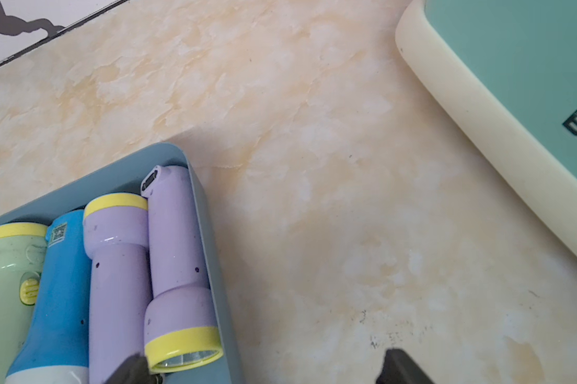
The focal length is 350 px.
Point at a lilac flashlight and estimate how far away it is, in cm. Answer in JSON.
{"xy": [182, 327], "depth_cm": 19.0}
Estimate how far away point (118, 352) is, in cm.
20.2
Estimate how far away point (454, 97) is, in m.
0.21
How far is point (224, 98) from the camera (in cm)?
31.4
